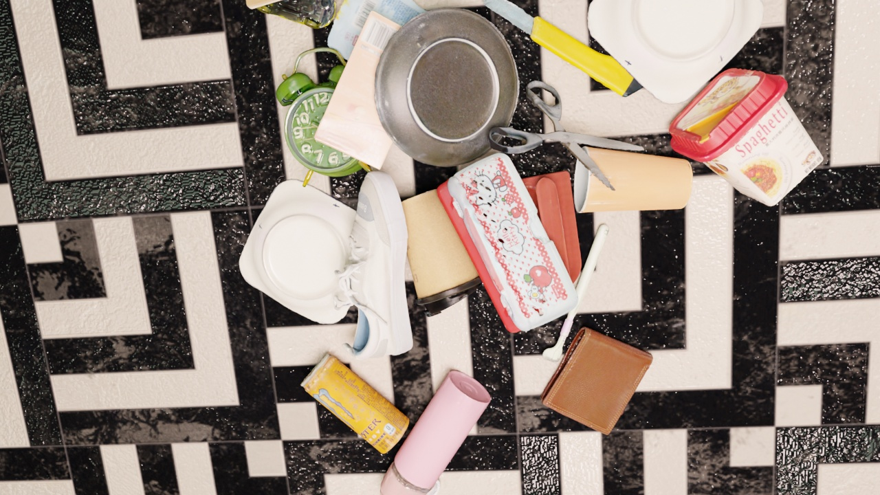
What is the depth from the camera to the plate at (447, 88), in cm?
71.8
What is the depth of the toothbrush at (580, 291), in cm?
80.4
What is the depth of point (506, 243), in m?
0.69
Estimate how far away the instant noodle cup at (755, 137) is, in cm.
70.7
